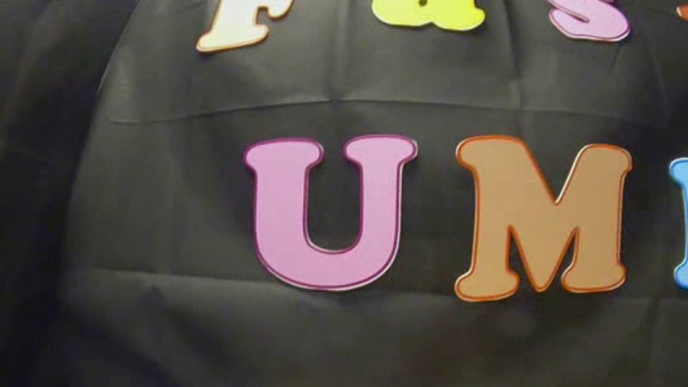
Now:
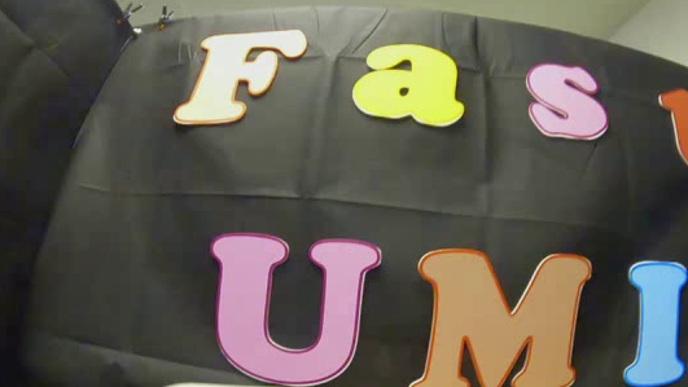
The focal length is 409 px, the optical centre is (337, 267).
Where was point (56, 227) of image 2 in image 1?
[88, 161]
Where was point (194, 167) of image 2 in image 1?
[222, 86]
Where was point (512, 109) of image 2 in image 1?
[533, 15]
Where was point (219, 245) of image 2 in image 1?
[252, 154]
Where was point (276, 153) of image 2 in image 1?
[302, 63]
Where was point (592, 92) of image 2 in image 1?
[610, 1]
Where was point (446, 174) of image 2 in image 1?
[474, 72]
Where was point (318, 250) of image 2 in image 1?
[352, 147]
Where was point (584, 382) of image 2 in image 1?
[635, 282]
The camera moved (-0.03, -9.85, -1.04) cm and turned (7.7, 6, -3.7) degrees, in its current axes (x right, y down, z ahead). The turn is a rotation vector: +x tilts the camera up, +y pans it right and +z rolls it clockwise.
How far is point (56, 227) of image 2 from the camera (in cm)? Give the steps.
In image 1: (88, 161)
Lens distortion: too large to triangulate
Depth by eye ≈ 70.4 cm
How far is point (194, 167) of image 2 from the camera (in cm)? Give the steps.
In image 1: (222, 86)
Lens distortion: too large to triangulate
Depth by eye ≈ 73.7 cm
